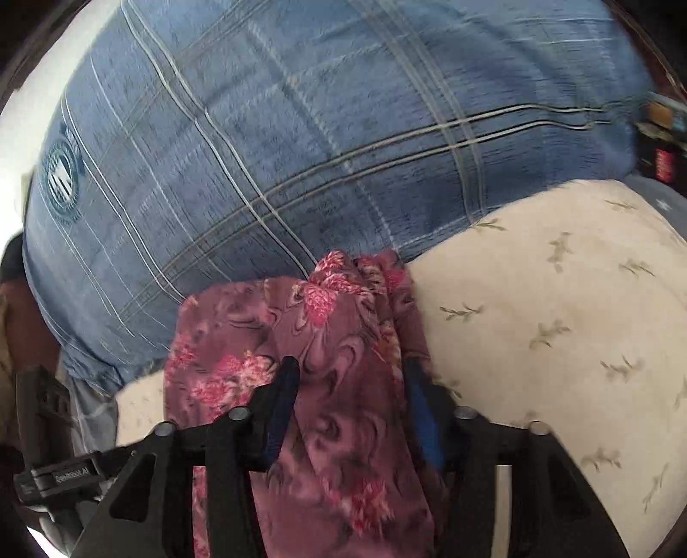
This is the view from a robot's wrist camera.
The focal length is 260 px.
Find any garment. Give the pixel, then the depth in cm.
x=335, y=343, 11.6 cm
Is the gap between the camera and the blue plaid pillow seen at x=300, y=128 smaller than 6.1 cm? Reply YES or NO.
NO.
The surface at x=305, y=464 to the surface at x=415, y=280, how far (cm)?
They're about 11.7 cm apart.
Given the surface at x=493, y=405 and the surface at x=172, y=147, return the one closer to the camera.
Looks like the surface at x=493, y=405.
What is the direct line distance between the surface at x=306, y=261 and the cream sheet seen at x=558, y=322 (cm)?
approx 19.0 cm
